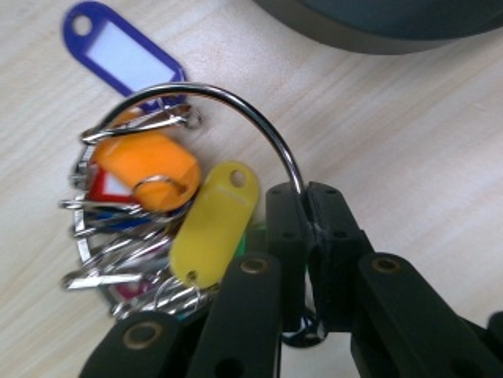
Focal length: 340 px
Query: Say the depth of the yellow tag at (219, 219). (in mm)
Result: roughly 119mm
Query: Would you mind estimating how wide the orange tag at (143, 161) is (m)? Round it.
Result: roughly 0.02m
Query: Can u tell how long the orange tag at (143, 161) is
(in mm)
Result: roughly 31mm
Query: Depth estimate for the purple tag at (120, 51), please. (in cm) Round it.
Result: roughly 12cm
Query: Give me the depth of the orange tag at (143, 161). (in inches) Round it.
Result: roughly 4in
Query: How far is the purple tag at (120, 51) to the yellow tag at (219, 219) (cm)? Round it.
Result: roughly 7cm
